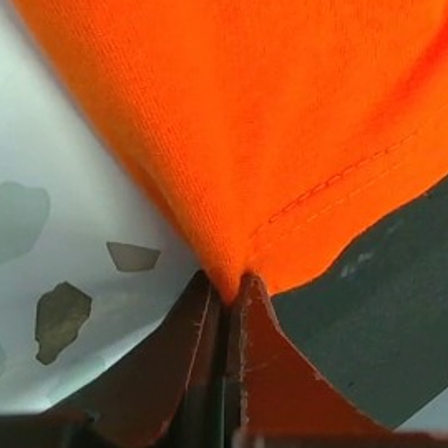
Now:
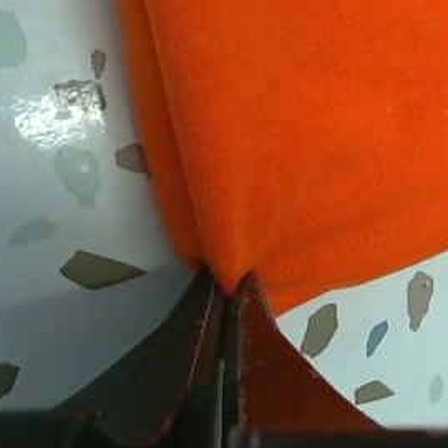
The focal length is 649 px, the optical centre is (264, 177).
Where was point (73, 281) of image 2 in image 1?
moved
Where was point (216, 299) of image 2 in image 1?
on the gripper
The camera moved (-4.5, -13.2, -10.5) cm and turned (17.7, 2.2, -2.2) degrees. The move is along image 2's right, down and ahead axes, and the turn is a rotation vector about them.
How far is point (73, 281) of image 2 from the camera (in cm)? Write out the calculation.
Same point in image 1: it moved, so can't triangulate
Estimated depth ~ 13.2 cm
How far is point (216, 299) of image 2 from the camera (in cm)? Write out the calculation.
Same point in image 1: it moves with the camera, so can't triangulate
Estimated depth ~ 12.3 cm
